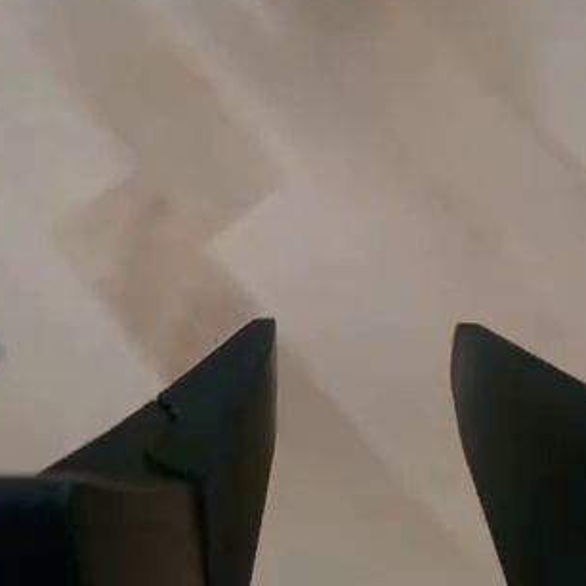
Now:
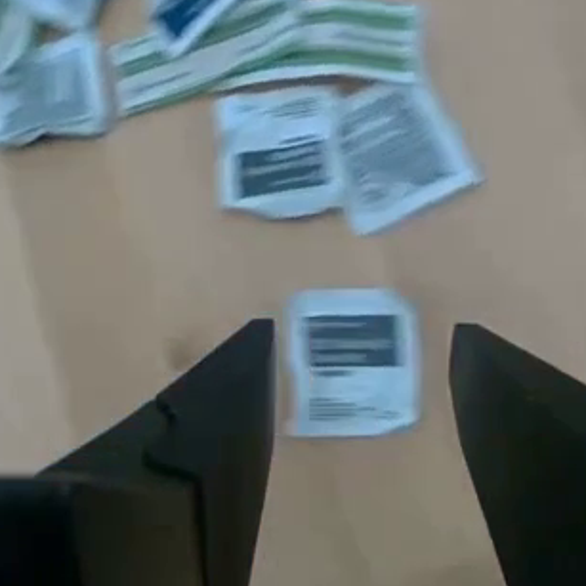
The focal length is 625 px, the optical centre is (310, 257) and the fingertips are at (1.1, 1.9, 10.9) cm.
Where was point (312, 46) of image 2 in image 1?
out of view
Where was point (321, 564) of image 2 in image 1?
out of view
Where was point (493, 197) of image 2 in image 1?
[9, 364]
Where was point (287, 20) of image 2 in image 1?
out of view
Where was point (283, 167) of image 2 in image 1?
out of view
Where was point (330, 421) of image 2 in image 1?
out of view
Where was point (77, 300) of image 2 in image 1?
out of view
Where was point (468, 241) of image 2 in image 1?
out of view
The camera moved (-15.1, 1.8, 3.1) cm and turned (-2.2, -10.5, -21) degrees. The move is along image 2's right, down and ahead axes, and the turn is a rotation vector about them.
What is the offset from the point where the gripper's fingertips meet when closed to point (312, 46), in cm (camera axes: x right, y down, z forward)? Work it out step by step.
Same point in image 1: out of view, so can't triangulate
Estimated depth ≈ 25.1 cm
Right of the camera = (x − centre x) × depth ÷ focal length = (312 − 310) × 25.1 ÷ 625 = 0.1 cm
Down from the camera = (y − centre y) × depth ÷ focal length = (46 − 257) × 25.1 ÷ 625 = -8.5 cm
Offset = (right, down, depth) − fingertips = (0.1, -8.5, 25.1) − (1.1, 1.9, 10.9) = (-1.0, -10.4, 14.2) cm
If I closed now, would that point be between the fingertips? no
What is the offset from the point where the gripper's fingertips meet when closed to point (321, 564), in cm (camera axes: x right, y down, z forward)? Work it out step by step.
Same point in image 1: out of view, so can't triangulate
Estimated depth ≈ 22.8 cm
Right of the camera = (x − centre x) × depth ÷ focal length = (321 − 310) × 22.8 ÷ 625 = 0.4 cm
Down from the camera = (y − centre y) × depth ÷ focal length = (564 − 257) × 22.8 ÷ 625 = 11.2 cm
Offset = (right, down, depth) − fingertips = (0.4, 11.2, 22.8) − (1.1, 1.9, 10.9) = (-0.7, 9.3, 11.9) cm
If I closed now, would that point be between the fingertips? no
